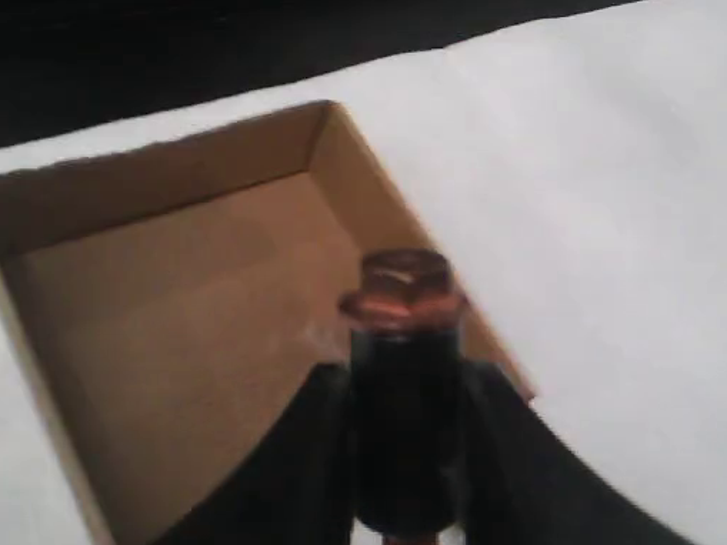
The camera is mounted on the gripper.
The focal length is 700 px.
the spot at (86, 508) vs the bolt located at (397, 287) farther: the spot at (86, 508)
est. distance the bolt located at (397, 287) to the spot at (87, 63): 0.29 metres
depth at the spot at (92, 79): 0.34 metres
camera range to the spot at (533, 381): 0.32 metres
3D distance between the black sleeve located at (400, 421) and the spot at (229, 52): 0.31 metres
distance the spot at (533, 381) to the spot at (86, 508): 0.19 metres
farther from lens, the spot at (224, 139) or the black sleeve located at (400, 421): the spot at (224, 139)
